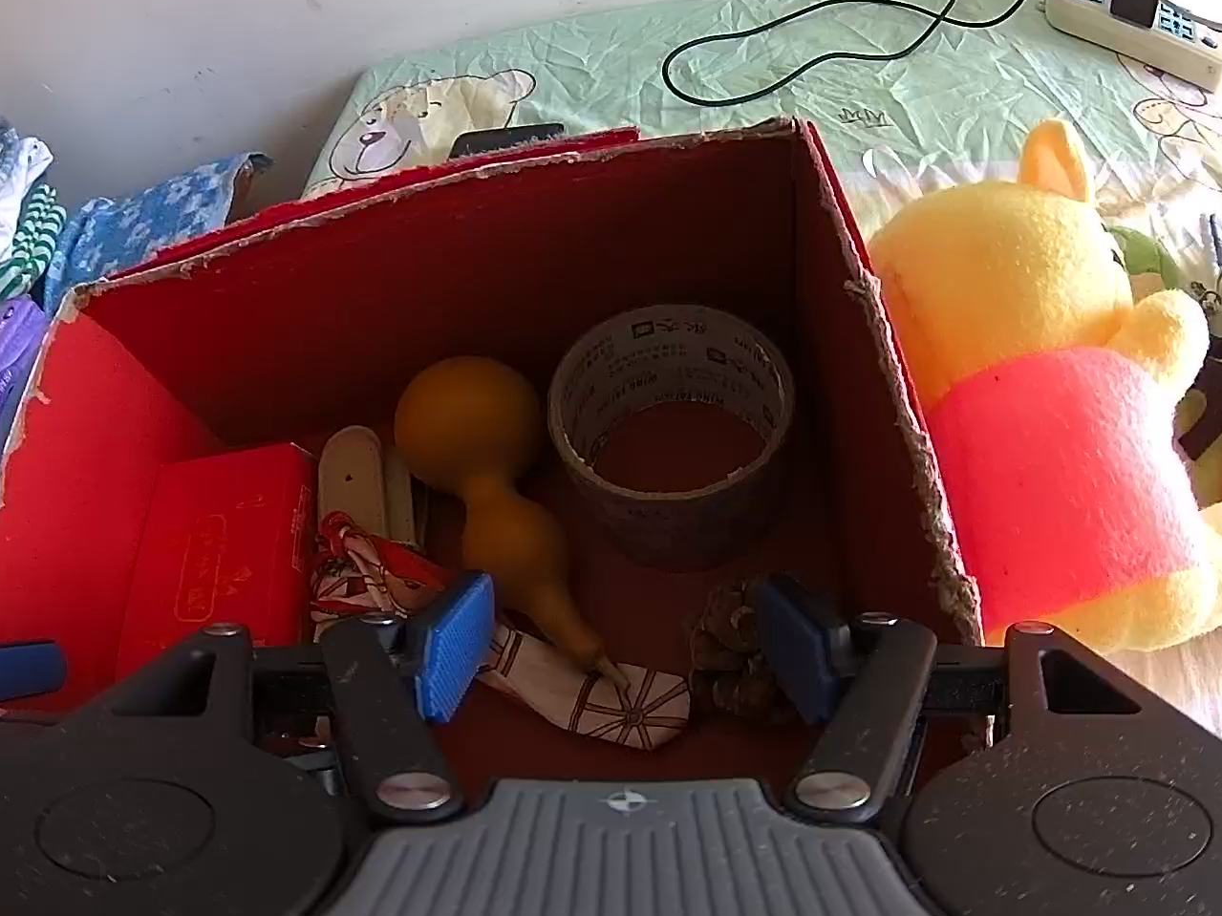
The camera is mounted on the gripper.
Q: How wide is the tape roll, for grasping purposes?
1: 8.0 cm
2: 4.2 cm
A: 1
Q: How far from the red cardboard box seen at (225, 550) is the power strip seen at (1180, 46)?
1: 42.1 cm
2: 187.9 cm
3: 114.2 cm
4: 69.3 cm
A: 4
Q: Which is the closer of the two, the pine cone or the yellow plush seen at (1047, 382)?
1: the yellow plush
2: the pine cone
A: 1
